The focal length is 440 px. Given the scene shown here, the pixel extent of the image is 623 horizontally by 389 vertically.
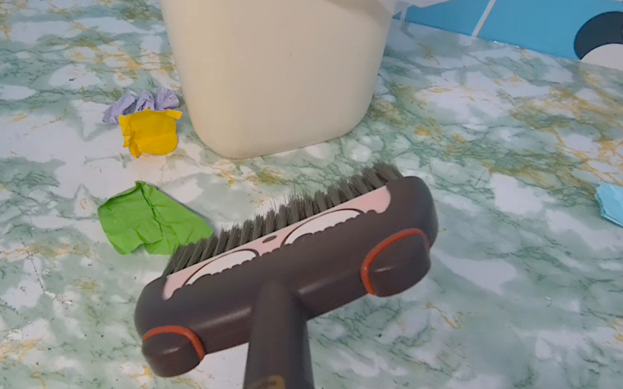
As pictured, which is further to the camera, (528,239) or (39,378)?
(528,239)

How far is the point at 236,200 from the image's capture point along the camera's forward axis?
392 mm

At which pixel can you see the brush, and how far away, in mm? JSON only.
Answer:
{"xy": [284, 256], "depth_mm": 170}

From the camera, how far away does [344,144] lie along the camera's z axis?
1.448 feet

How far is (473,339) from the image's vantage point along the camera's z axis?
12.81 inches

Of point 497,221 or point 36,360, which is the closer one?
point 36,360

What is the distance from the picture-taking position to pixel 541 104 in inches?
19.32

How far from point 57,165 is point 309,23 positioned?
0.269m

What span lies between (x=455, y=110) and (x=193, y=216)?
0.286m

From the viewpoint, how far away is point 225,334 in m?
0.168

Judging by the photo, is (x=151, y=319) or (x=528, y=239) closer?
(x=151, y=319)

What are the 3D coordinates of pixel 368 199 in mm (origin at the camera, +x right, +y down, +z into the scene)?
(22, 2, 179)

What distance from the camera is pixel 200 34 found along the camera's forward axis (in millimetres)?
317

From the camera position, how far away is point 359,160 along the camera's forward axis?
0.429 metres

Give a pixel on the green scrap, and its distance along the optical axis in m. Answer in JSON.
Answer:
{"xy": [149, 220], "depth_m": 0.361}

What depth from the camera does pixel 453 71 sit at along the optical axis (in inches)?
20.50

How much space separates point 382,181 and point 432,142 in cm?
27.5

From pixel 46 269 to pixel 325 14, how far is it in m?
0.286

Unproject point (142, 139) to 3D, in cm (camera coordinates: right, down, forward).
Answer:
(-15.7, -4.7, 40.1)
